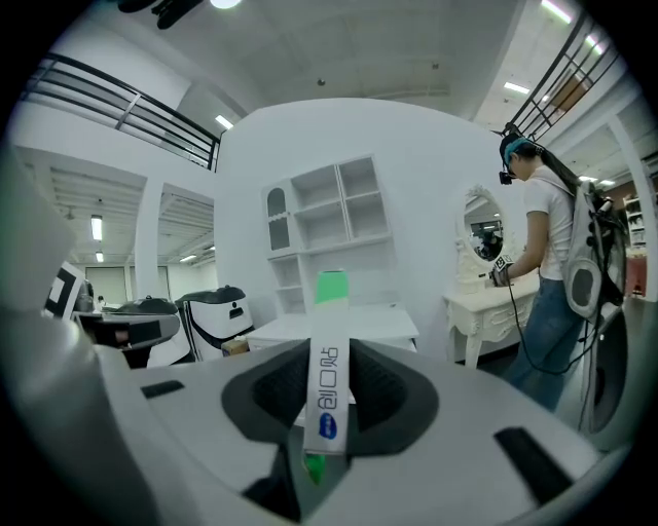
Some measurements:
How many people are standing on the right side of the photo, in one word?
One
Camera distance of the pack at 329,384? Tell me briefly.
About 0.08 m.
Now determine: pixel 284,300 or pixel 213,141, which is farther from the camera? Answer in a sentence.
Pixel 213,141 is further.
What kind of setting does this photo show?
It shows a bright indoor space with white walls, white furniture and a railed upper level.
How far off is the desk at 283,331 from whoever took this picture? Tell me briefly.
About 0.93 m from the camera.
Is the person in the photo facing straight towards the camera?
No, they're seen from the side.
